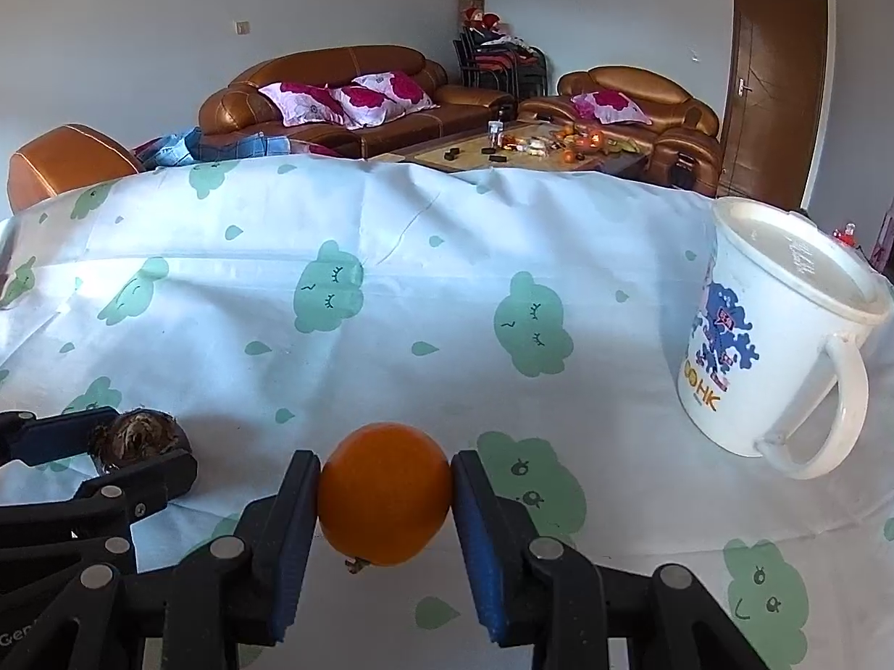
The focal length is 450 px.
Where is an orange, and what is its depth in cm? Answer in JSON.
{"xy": [386, 484], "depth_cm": 10.5}
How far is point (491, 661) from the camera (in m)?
0.109
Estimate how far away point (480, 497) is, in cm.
9.3
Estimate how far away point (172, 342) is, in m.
0.241
